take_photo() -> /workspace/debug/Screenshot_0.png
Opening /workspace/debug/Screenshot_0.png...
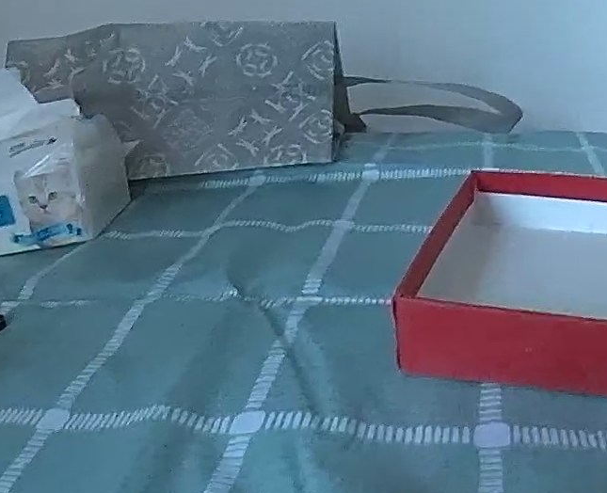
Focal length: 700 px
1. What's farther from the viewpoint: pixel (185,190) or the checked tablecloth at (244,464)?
The farther one is pixel (185,190).
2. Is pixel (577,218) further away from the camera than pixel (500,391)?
Yes.
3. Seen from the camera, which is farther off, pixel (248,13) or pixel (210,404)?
Pixel (248,13) sits farther back.
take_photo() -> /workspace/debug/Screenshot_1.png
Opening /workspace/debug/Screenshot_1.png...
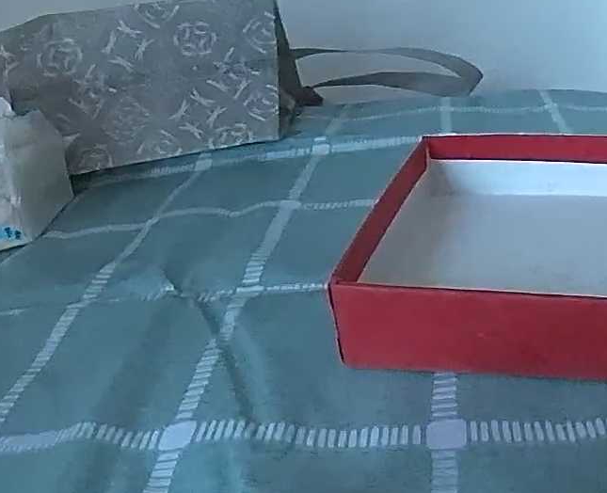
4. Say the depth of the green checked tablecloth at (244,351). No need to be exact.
It's roughly 11 in from the lens.
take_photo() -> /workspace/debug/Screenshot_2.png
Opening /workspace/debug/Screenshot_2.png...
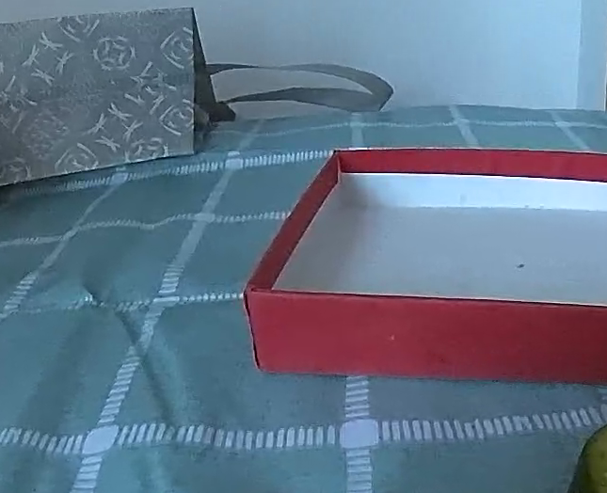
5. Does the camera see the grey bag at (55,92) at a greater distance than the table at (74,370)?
Yes.
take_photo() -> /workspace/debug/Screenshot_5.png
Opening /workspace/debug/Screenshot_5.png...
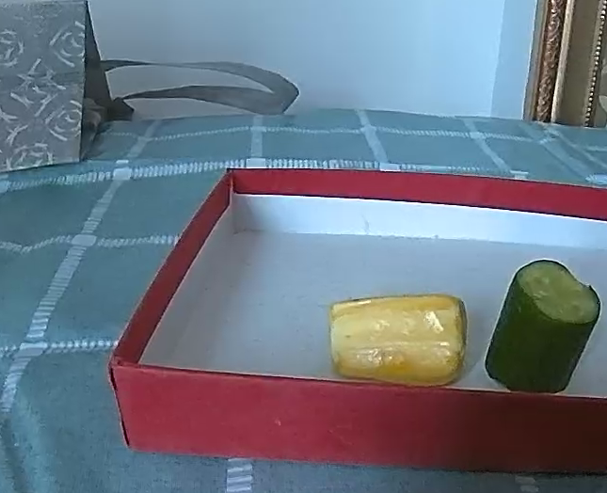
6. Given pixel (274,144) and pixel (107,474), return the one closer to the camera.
Pixel (107,474) is closer to the camera.
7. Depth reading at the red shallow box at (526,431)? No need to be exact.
The red shallow box at (526,431) sits about 8 in away.
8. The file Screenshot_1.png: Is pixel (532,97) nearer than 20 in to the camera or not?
No.
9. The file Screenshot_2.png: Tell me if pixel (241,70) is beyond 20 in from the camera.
Yes.
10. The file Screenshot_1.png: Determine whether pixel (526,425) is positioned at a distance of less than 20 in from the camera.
Yes.
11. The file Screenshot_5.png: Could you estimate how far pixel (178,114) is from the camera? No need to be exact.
Its depth is about 24 in.
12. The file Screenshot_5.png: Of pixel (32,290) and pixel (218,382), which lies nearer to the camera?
Pixel (218,382) is closest.
